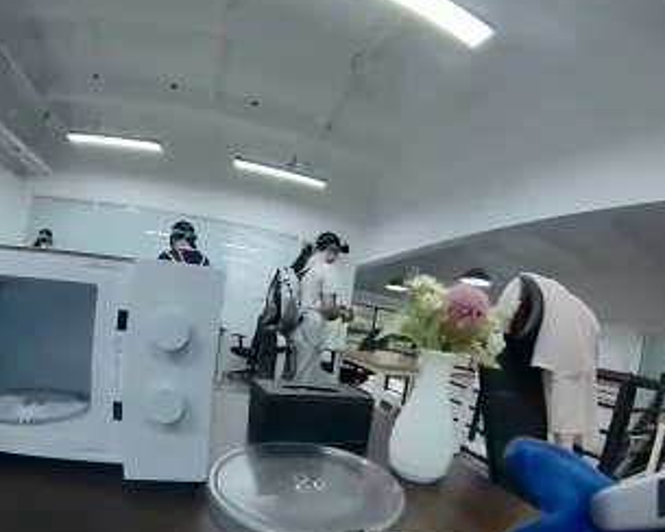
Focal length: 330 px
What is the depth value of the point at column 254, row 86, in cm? 417.9 centimeters
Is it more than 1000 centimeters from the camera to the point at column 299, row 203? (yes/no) no
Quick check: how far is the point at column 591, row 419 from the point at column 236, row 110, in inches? 204.3 inches
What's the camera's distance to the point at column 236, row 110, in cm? 466.6 centimeters
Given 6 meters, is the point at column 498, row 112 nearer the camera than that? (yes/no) yes
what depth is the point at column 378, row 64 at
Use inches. 139.7 inches
